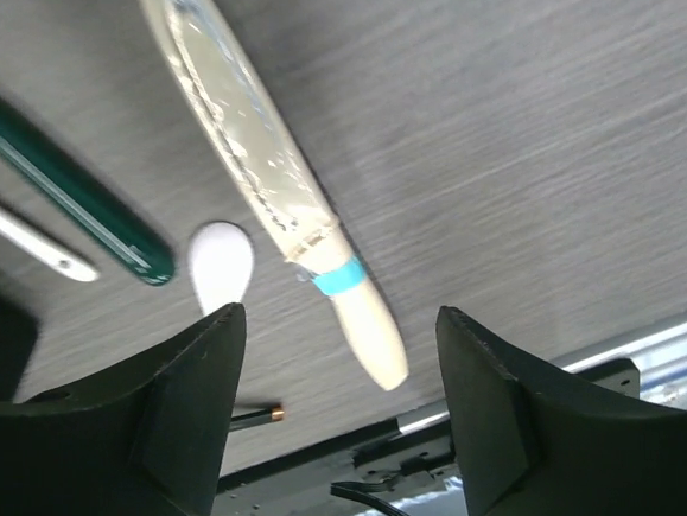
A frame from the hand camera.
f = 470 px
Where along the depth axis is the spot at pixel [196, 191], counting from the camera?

Roughly 6.7 inches

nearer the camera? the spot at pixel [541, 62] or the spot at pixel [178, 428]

The spot at pixel [178, 428]

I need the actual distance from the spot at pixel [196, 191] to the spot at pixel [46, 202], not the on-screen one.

Roughly 2.1 inches

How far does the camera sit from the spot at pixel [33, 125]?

Roughly 5.8 inches

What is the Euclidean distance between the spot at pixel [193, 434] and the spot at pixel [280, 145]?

Roughly 3.9 inches

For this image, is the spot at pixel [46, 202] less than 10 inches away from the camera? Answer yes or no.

Yes

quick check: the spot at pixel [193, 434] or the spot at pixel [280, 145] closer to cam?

The spot at pixel [193, 434]

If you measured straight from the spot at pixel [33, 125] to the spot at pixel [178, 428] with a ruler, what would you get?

Roughly 4.5 inches

